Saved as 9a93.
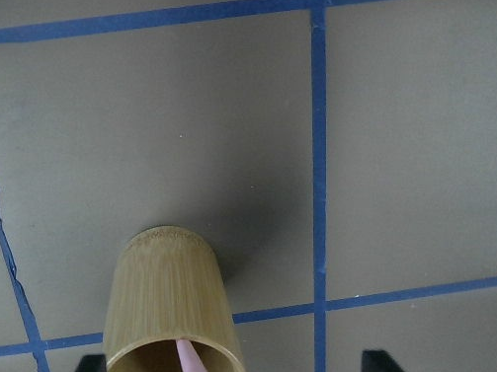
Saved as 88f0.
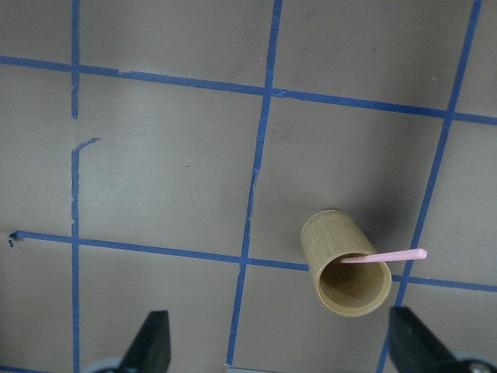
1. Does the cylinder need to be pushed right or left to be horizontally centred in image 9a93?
Right
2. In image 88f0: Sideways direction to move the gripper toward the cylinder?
Right
